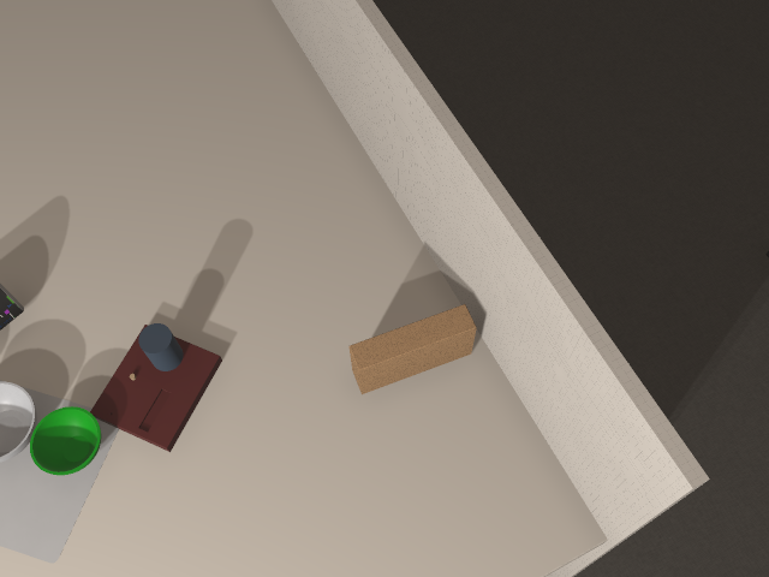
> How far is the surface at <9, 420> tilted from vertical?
88°.
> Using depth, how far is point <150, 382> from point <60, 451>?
15.3 cm.
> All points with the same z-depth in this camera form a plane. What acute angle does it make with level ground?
27°.
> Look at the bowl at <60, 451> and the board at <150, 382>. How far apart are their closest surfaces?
1.1 cm.
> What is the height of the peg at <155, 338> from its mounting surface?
6.7 cm.
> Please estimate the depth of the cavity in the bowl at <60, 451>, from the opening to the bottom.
4.2 cm.
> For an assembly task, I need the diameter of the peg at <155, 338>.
4.6 cm.
